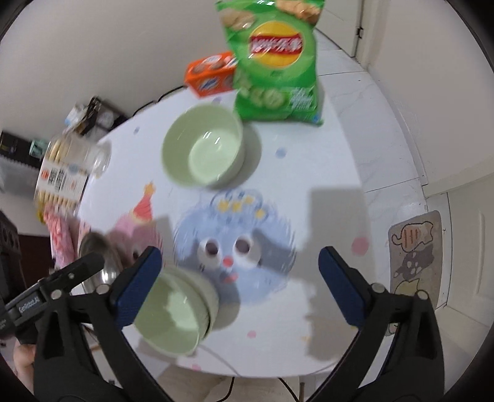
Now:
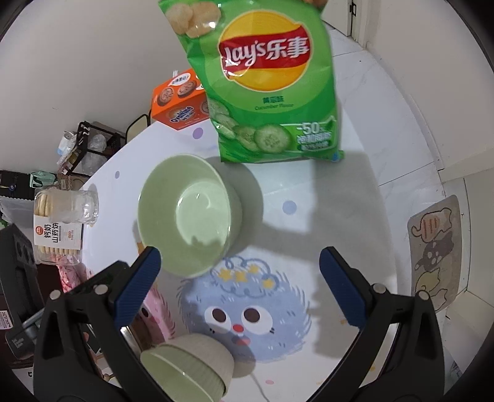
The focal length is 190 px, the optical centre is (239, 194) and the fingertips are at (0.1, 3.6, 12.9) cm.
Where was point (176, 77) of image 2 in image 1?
[209, 57]
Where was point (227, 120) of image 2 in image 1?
[247, 82]
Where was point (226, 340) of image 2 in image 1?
[214, 277]
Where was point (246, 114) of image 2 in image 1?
[259, 80]
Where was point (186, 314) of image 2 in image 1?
[180, 250]
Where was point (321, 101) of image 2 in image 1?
[306, 76]
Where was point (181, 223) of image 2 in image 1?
[194, 160]
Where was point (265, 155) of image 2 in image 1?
[266, 112]
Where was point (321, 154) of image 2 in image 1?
[305, 114]
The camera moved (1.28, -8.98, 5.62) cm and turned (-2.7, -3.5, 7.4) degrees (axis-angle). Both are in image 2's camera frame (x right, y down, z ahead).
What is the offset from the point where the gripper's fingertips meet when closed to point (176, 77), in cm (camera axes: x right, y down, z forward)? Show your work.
Same point in image 1: (209, 57)
Lens distortion: too large to triangulate
Depth by eye ≈ 19.4 cm
Right of the camera ≈ -7.8 cm
Down from the camera ≈ -14.5 cm
From the fingertips = (right, down, depth) − fingertips = (-7.8, -14.5, 19.4) − (0.1, 3.6, 12.9) = (-7.9, -18.1, 6.5) cm
Would closing now pinch that exact spot? no
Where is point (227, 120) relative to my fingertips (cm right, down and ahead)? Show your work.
Same point in image 1: (247, 82)
Lens distortion: too large to triangulate
Depth by eye ≈ 14.5 cm
Right of the camera ≈ -0.9 cm
Down from the camera ≈ -6.0 cm
From the fingertips = (right, down, depth) − fingertips = (-0.9, -6.0, 14.5) − (0.1, 3.6, 12.9) = (-1.0, -9.6, 1.6) cm
Would closing now pinch that exact spot? no
